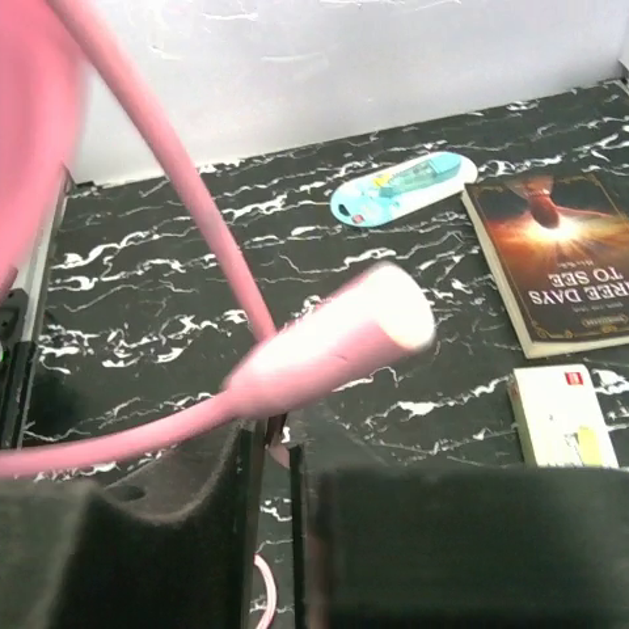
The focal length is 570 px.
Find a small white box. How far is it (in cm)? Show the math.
Pixel: (562, 417)
Endpoints: (518, 429), (601, 409)
Apparent size = √((601 − 518)² + (429 − 409)²) = 85 px
Real size ≈ 6.0 cm
Depth = focal length × real size ÷ apparent size = 570 × 6.0 ÷ 85 = 40.2 cm
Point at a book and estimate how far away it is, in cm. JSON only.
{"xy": [577, 262], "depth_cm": 52.3}
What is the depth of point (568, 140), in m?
0.646
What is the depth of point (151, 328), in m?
0.561
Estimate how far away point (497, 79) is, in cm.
72.1
